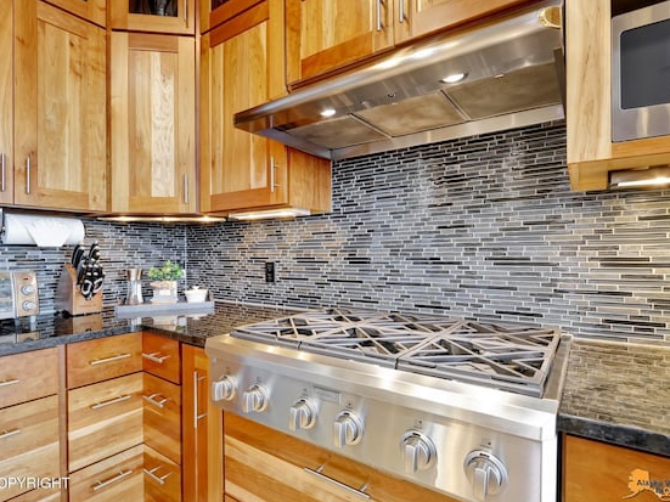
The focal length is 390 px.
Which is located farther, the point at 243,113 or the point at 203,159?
the point at 203,159

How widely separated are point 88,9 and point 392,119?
1.47 metres

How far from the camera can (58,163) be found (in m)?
1.59

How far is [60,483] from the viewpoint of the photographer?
4.45 feet

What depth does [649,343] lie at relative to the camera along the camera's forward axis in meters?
1.11

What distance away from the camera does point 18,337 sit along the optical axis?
1.34 metres

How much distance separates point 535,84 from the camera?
3.51ft

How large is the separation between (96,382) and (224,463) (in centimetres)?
60

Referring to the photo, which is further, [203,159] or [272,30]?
[203,159]

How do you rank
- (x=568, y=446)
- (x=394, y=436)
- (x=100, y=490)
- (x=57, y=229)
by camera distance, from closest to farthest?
(x=568, y=446) < (x=394, y=436) < (x=100, y=490) < (x=57, y=229)

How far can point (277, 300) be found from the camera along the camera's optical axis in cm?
192

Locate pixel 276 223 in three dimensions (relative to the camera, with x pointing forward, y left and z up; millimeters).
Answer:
(1930, 295, 141)

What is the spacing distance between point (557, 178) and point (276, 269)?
4.13 ft

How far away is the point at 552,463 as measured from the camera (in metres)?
0.70

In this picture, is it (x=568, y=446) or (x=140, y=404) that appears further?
(x=140, y=404)

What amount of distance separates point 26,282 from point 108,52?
3.54ft

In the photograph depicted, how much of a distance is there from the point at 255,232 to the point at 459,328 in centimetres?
116

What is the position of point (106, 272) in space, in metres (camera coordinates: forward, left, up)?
(2.02, 1.22, -0.12)

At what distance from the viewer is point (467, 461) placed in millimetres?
765

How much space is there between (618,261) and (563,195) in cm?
25

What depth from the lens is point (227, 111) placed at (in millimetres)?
1661

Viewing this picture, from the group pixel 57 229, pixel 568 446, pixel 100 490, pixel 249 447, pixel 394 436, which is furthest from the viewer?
pixel 57 229

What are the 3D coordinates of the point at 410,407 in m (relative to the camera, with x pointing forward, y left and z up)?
(0.83, -0.16, -0.34)
